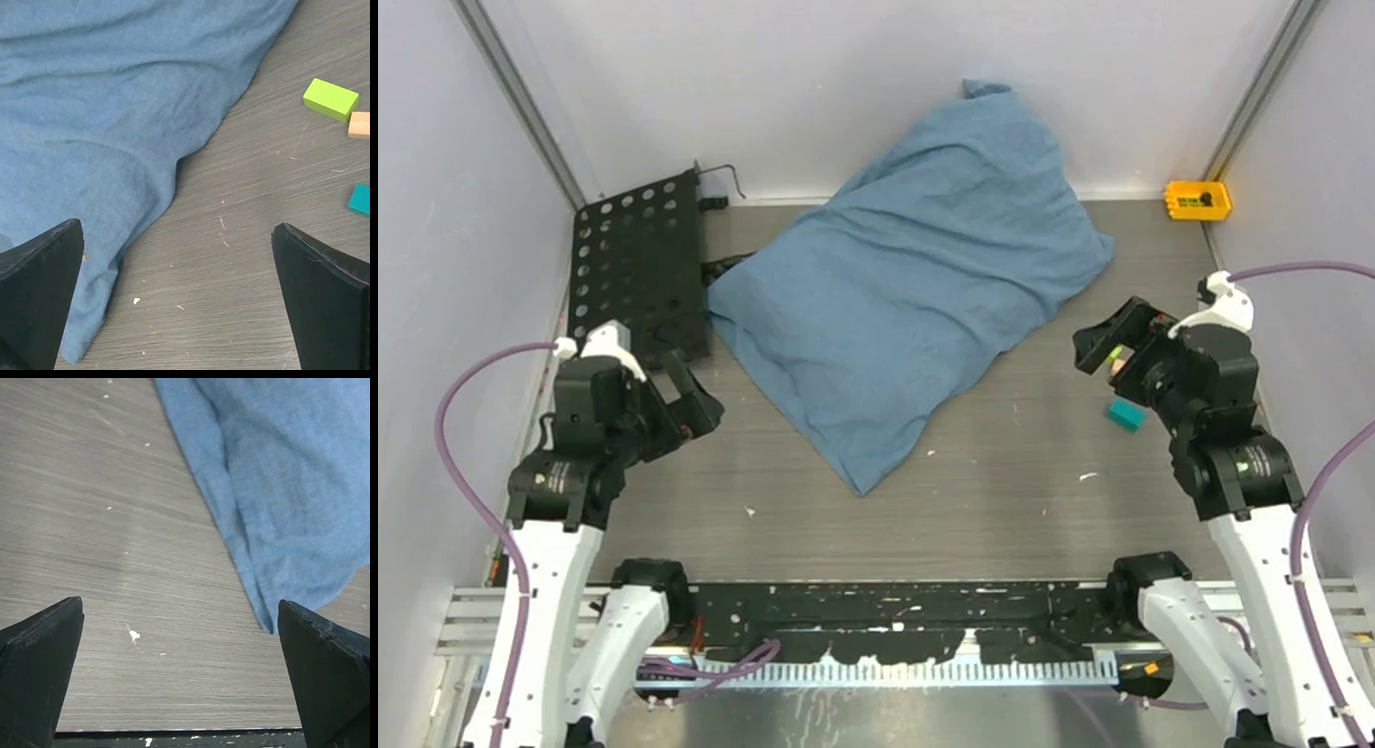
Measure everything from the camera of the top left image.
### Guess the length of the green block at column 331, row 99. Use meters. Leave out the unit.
0.053

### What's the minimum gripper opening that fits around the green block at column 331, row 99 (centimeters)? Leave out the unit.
3.0

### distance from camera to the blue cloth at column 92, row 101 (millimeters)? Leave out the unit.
399

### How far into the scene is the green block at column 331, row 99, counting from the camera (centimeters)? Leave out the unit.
34.5

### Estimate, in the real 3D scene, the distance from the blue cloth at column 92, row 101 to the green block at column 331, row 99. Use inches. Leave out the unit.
10.6

